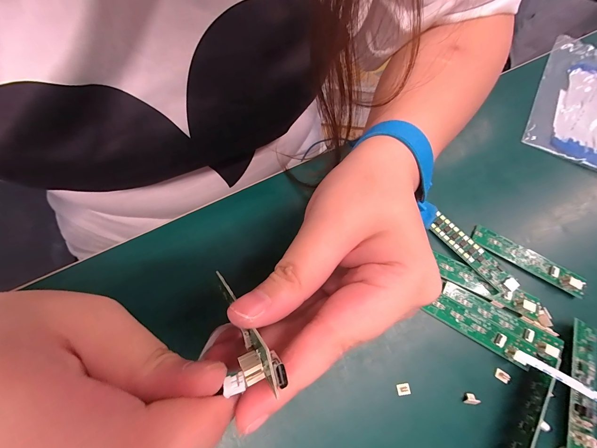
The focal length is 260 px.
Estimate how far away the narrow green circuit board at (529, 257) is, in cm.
20.0
